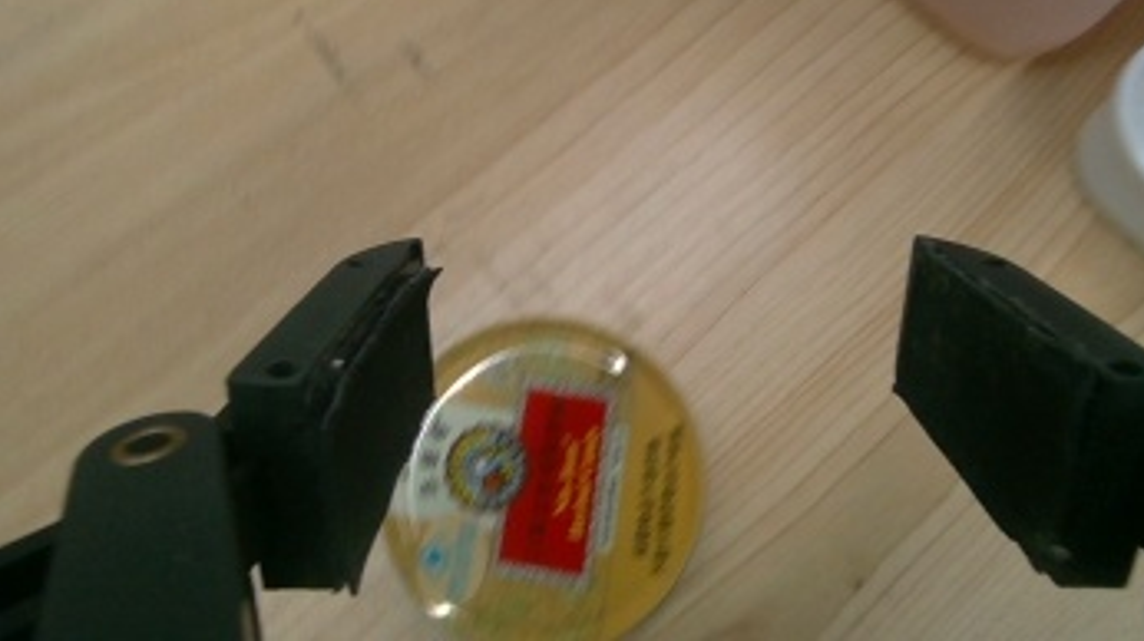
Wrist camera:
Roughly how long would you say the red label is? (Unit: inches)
1.4
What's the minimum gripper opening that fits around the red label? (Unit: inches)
0.6
